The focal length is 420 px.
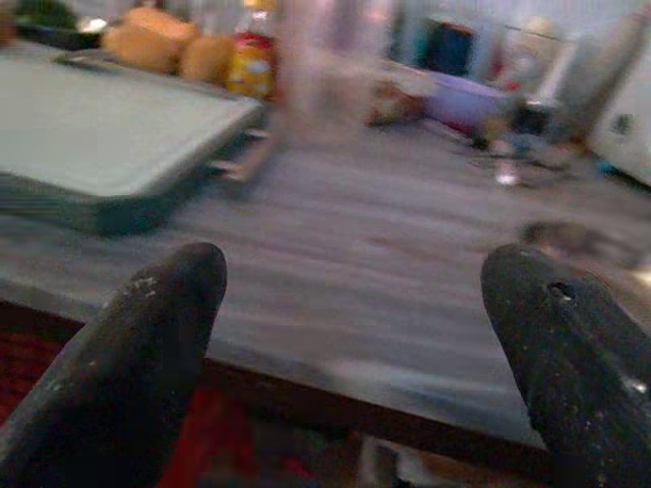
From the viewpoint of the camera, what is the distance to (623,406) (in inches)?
2.20

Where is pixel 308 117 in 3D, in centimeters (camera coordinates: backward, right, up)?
(-44.3, -2.4, 13.4)

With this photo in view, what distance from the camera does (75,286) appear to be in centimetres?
19.5

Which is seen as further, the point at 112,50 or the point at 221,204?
the point at 112,50

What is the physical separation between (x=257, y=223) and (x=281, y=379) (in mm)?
120

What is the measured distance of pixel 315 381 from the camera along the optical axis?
0.595 ft

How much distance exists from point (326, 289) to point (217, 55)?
375mm

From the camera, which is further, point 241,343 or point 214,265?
point 241,343

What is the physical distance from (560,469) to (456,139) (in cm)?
53.4

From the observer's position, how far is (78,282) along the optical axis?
19.7 centimetres

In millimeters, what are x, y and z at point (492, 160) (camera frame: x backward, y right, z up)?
(-516, 203, 103)

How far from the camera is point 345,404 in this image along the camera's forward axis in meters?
0.180

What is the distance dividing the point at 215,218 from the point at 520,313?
21.8cm

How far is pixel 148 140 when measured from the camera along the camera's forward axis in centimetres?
30.3

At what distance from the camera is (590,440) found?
0.061 meters

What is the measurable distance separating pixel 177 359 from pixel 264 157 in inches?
12.61

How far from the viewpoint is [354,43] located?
42.4 centimetres

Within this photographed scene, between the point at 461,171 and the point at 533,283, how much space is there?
0.401 m

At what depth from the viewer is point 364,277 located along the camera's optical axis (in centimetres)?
24.6

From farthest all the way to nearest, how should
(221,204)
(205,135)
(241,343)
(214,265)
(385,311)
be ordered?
(205,135) → (221,204) → (385,311) → (241,343) → (214,265)

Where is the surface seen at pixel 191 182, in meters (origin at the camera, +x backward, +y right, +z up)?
(-0.280, -0.095, 0.041)

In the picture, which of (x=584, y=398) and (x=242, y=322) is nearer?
(x=584, y=398)

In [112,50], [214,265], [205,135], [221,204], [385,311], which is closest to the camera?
[214,265]
